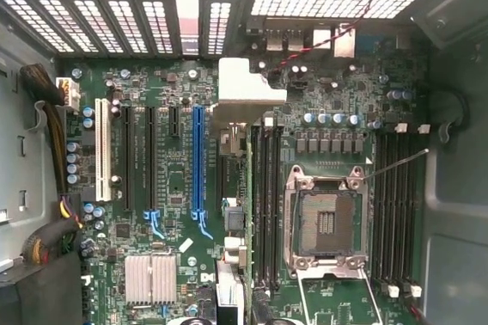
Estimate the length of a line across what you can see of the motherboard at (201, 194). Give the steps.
True size ≈ 30.5 cm
Edge pixels: (80, 196), (420, 193)
Size in the image = √((420 − 80)² + (196 − 193)²) = 340 px
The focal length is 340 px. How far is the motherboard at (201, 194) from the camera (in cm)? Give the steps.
Depth = focal length × true size ÷ size in the image = 340 × 30.5 ÷ 340 = 30.5 cm
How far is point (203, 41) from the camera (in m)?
0.258
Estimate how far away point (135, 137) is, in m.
0.295
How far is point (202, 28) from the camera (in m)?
0.236
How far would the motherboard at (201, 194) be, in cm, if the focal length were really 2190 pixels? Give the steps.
Depth = focal length × true size ÷ size in the image = 2190 × 30.5 ÷ 340 = 196.5 cm
